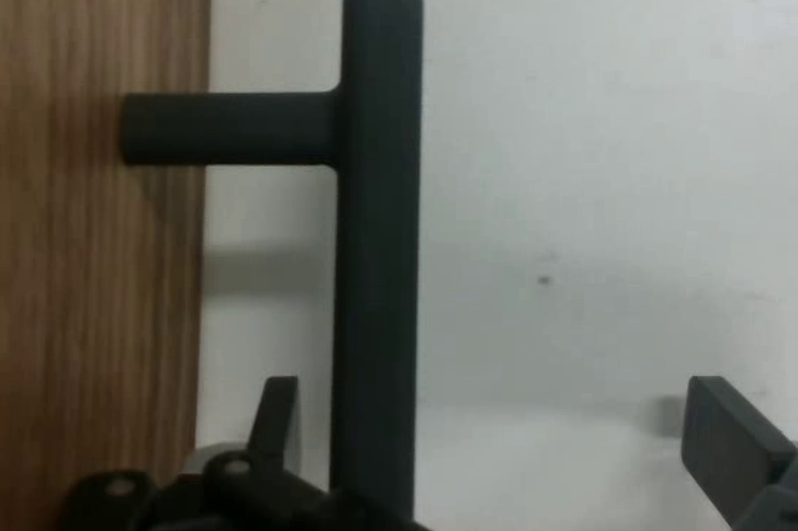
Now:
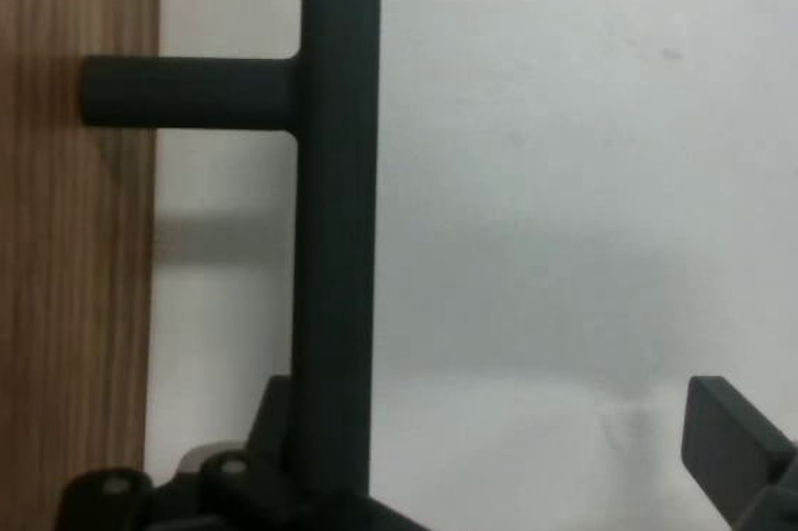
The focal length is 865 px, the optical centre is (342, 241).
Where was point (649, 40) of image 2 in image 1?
out of view
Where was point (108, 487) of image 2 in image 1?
on the gripper
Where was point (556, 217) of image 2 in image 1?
out of view
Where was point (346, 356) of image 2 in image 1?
moved
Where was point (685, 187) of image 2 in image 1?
out of view
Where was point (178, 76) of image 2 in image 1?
moved
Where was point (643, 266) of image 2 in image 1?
out of view
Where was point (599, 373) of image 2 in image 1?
out of view
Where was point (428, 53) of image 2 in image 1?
out of view
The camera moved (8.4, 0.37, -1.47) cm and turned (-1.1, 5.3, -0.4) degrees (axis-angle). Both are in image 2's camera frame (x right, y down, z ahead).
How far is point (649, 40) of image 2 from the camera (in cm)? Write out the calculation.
In image 1: out of view, so can't triangulate
Estimated depth ≈ 22.9 cm
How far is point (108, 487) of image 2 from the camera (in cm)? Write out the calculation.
In image 1: it moves with the camera, so can't triangulate
Estimated depth ≈ 11.6 cm
